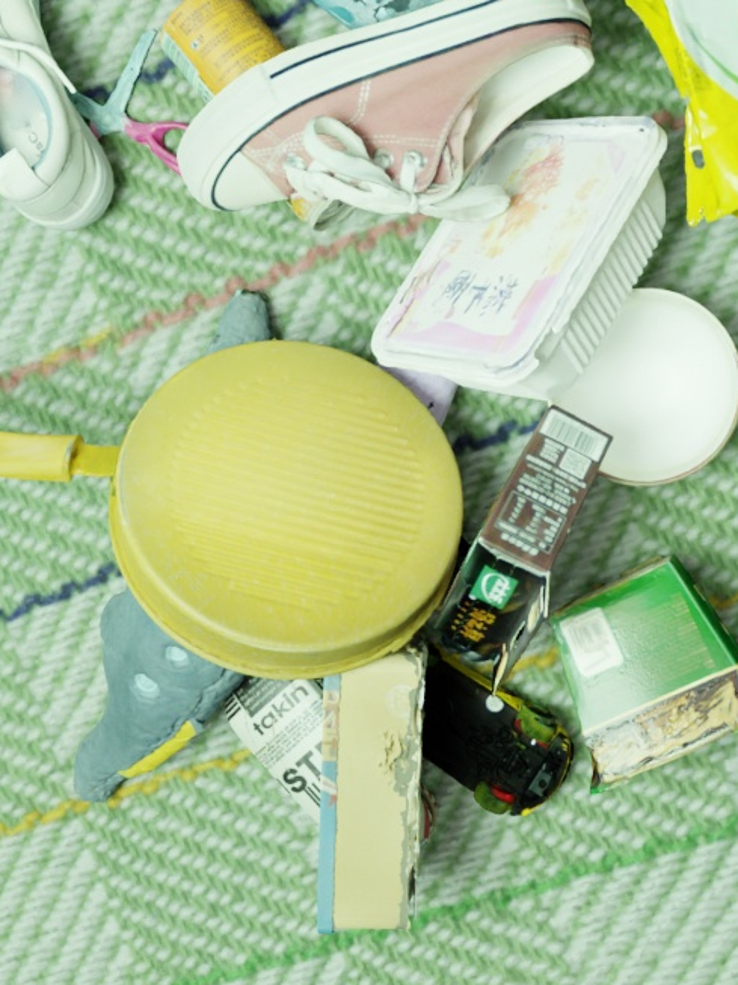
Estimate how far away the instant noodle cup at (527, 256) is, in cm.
78.1
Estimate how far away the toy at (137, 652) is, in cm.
86.0
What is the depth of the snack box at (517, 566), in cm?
78.0
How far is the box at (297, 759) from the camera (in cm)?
88.6
